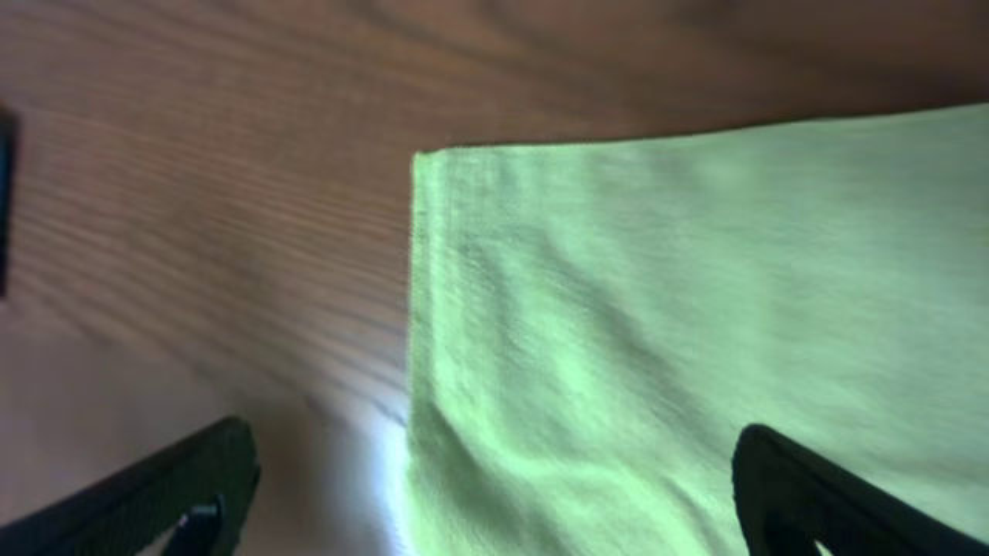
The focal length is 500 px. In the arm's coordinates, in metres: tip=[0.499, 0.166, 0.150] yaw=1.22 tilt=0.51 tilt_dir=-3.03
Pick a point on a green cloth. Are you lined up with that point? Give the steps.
Green cloth: at (682, 288)
Spot straight below the gripper: (567, 354)
Error right in the picture: about 0.053 m
Error up in the picture: about 0.033 m
Picture right, in the arm's axes = (cos(yaw), sin(yaw)) = (cos(1.22), sin(1.22)) = (0.344, 0.939)
Picture up, in the arm's axes = (-sin(yaw), cos(yaw)) = (-0.939, 0.344)
Move = error right * picture right + error up * picture up = 0.053 * (0.344, 0.939) + 0.033 * (-0.939, 0.344) = (-0.013, 0.061) m
Target = tip + move = (0.499, 0.166) + (-0.013, 0.061) = (0.486, 0.227) m
Length of the move = sqrt((-0.013)^2 + 0.061^2) = 0.062 m
Lined up (within 0.02 m)? 0.062 >= 0.02, so no
